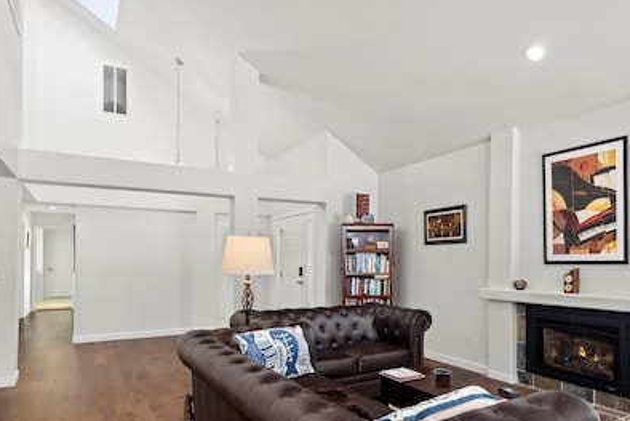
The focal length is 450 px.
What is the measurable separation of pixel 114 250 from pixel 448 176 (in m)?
5.24

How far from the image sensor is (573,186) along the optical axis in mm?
3997

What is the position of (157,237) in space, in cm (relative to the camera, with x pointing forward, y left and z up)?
(764, 254, -49)

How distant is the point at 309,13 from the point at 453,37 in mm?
1308

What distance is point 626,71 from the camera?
3418 millimetres

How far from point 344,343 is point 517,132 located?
275 centimetres

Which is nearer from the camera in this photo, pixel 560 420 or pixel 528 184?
pixel 560 420

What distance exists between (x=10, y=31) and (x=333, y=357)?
423 cm

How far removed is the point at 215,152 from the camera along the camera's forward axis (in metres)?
7.93

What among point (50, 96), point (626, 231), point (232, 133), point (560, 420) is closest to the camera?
point (560, 420)

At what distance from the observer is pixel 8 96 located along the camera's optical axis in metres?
4.52

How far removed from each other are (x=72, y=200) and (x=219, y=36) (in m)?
3.70

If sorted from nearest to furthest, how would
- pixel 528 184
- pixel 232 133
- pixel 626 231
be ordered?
pixel 626 231
pixel 528 184
pixel 232 133

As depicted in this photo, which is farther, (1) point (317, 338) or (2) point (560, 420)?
(1) point (317, 338)

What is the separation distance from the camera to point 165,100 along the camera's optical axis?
301 inches

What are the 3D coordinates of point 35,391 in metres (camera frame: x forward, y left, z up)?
(4.39, 2.65, -1.75)

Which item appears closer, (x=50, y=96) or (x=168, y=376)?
(x=168, y=376)

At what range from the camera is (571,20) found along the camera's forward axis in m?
3.26

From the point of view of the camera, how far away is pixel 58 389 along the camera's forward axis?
4450mm

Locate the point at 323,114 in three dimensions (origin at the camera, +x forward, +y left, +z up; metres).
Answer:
(5.88, -0.14, 1.17)

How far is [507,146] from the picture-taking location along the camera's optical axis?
182 inches

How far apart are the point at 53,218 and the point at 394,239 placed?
9.16 meters

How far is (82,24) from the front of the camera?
283 inches
